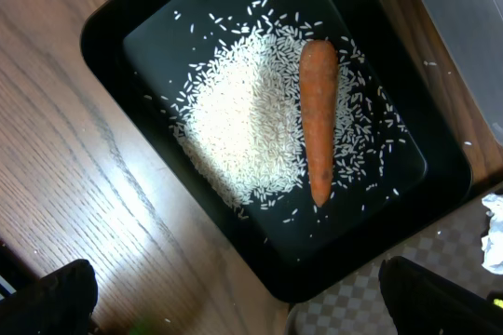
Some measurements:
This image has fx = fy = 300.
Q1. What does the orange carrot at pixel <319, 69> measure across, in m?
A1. I'd estimate 0.024 m.

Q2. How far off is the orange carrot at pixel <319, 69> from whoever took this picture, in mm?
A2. 218 mm.

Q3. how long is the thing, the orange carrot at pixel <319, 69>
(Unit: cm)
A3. Best guess, 12.5 cm.

